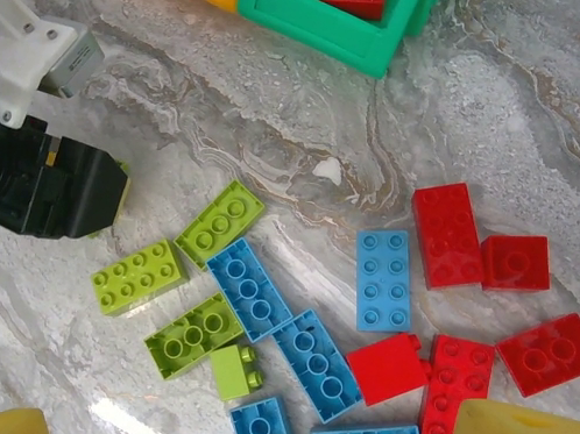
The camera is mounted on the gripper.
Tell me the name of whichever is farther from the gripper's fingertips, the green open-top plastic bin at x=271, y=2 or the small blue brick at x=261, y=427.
The green open-top plastic bin.
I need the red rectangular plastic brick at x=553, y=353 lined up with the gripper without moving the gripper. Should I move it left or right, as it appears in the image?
Left.
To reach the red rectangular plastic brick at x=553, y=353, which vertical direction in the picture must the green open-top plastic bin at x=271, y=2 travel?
Down.
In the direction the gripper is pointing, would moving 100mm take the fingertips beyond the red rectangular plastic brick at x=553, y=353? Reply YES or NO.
NO.
